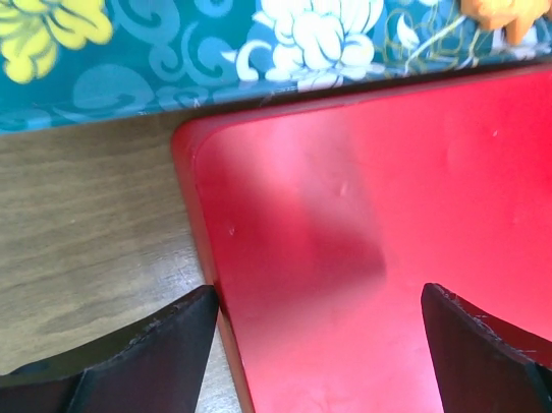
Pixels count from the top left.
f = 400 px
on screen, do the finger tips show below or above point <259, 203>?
below
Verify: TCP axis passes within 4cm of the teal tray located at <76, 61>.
no
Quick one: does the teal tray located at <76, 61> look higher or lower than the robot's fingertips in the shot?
higher
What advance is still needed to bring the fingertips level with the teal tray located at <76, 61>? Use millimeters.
68
